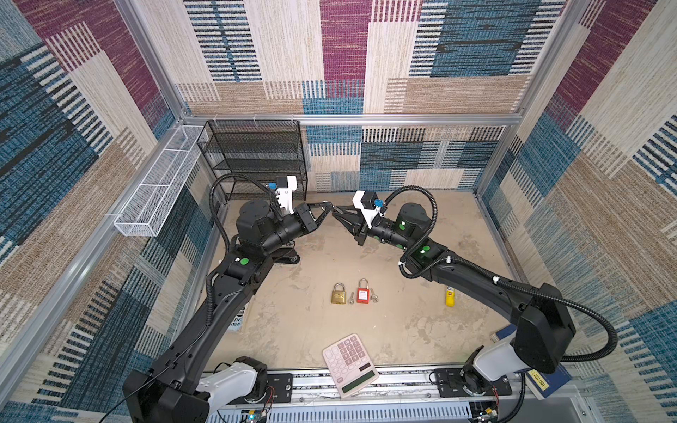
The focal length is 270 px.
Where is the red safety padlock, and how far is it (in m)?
(363, 292), 0.907 m
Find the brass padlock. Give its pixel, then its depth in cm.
(338, 296), 90.2 cm
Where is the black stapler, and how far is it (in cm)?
(294, 258), 100.1 cm
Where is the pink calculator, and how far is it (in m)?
(351, 369), 0.757 m
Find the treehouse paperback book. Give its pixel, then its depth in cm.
(236, 325), 82.7 cm
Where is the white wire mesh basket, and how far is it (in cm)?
(174, 165), 85.4 cm
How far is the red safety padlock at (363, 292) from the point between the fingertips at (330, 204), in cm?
38.8
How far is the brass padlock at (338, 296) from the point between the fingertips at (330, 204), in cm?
38.3
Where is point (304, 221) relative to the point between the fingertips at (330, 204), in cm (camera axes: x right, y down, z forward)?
-5.2, 4.0, -8.3
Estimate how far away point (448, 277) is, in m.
0.55
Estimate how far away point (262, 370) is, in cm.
66.1
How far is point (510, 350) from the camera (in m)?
0.52
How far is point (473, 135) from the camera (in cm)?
107.3
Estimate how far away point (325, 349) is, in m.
0.80
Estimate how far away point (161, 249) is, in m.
0.84
